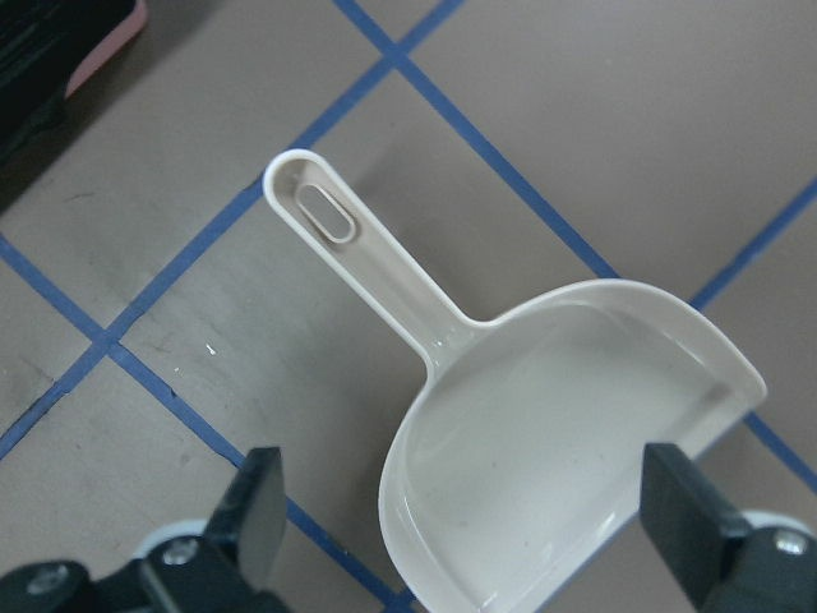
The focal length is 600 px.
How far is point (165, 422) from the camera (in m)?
0.355
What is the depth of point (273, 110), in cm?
35.0
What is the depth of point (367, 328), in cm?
35.8
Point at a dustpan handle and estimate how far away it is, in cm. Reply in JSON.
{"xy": [304, 190], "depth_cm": 35.2}
